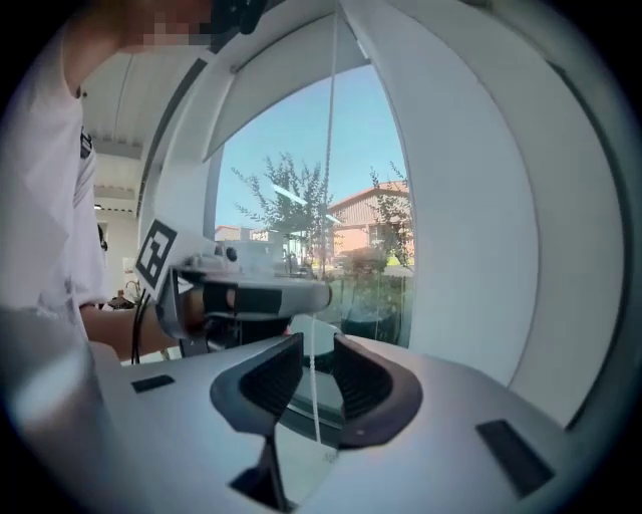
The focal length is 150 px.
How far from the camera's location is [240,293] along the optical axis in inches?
4.04

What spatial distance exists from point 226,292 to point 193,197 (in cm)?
69.2

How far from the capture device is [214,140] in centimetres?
49.0

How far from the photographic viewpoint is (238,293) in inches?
4.03

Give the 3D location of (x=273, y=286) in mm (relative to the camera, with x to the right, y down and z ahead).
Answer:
(-36, 21, 108)

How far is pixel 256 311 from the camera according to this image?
0.106 metres

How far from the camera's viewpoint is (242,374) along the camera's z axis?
49mm

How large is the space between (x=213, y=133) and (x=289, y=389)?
952 millimetres

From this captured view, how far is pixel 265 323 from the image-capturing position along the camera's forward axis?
0.487ft

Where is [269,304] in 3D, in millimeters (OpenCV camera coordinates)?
(-40, 35, 108)

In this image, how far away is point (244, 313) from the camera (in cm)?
10.4

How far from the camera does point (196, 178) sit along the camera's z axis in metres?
0.511

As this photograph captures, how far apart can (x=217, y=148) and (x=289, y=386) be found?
0.774 m

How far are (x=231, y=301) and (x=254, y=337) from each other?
6.9 centimetres

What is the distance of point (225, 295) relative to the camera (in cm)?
10.6

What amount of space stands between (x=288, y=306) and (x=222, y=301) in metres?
0.055

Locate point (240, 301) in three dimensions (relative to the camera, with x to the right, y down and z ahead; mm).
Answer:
(-61, 32, 103)
